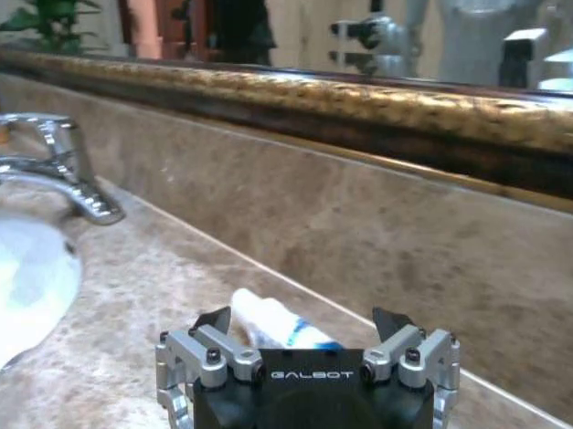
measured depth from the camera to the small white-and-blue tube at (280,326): 25.1 cm
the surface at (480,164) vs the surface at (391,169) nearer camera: the surface at (480,164)
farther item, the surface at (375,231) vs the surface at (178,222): the surface at (178,222)
